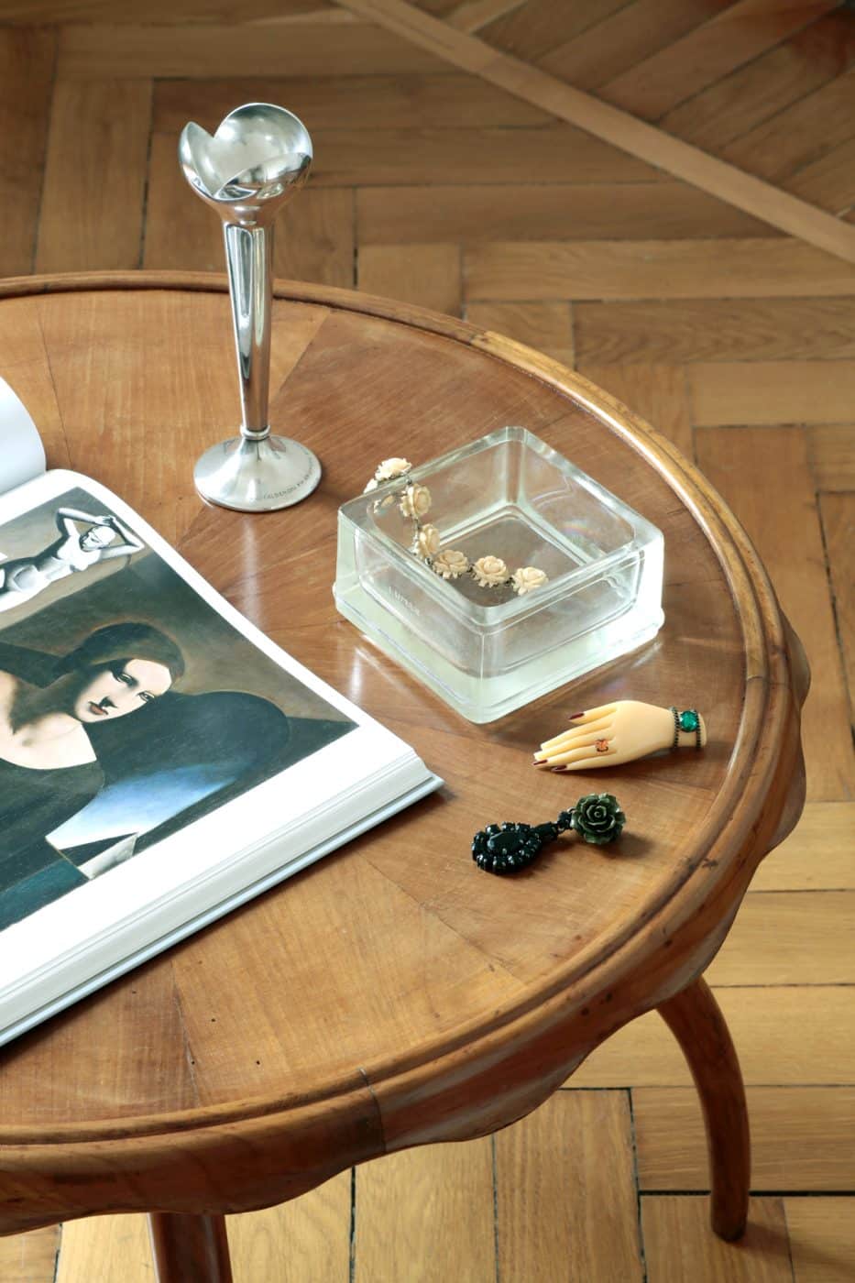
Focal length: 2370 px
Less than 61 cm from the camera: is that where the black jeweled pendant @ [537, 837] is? No.
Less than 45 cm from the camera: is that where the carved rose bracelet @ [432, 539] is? No.
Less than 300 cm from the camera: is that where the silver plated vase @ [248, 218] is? Yes.
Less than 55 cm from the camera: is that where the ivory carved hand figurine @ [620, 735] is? No.
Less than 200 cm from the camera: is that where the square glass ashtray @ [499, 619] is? Yes.
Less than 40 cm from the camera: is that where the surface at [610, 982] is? No.
